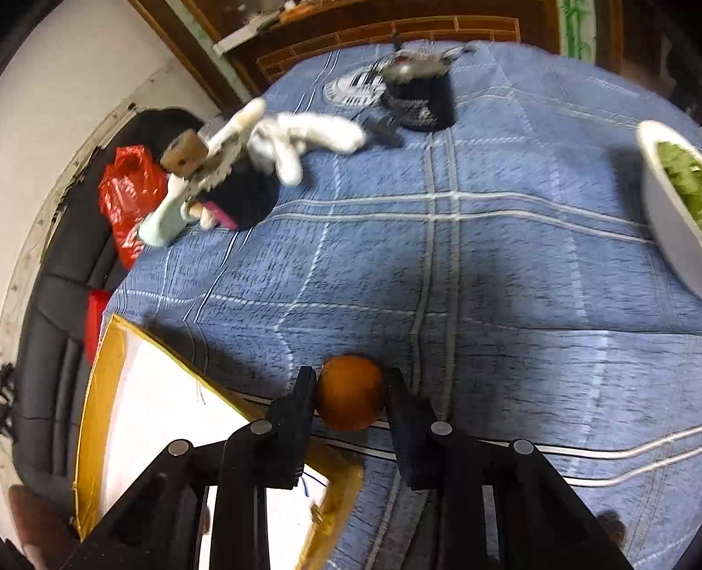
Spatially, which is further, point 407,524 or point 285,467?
point 407,524

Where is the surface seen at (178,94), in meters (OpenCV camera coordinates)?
(-0.895, -1.028, 0.987)

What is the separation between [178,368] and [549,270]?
0.794ft

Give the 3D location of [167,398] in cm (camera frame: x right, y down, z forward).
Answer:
(-13.7, 8.2, 16.1)

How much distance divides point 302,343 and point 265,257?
7.2cm

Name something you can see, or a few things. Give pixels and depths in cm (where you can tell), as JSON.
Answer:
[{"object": "yellow-taped white tray", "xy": [92, 398]}, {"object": "blue checked cloth", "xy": [487, 262], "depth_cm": 13.0}, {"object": "small orange", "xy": [350, 393], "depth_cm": 10.3}]

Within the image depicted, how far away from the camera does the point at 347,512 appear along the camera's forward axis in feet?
0.30

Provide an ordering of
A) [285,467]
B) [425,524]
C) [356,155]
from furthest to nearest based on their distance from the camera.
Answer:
[356,155], [425,524], [285,467]

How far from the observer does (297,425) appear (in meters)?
0.08

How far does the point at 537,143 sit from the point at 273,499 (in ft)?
0.94

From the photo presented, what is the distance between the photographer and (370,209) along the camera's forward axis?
0.17 meters

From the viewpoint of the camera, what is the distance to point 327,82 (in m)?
0.29

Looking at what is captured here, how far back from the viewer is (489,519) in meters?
0.08

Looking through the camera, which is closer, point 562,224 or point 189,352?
point 562,224

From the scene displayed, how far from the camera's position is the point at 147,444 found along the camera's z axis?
0.489 ft

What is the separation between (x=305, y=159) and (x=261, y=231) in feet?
0.23

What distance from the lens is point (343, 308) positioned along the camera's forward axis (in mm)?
147

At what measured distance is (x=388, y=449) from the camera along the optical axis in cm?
10.9
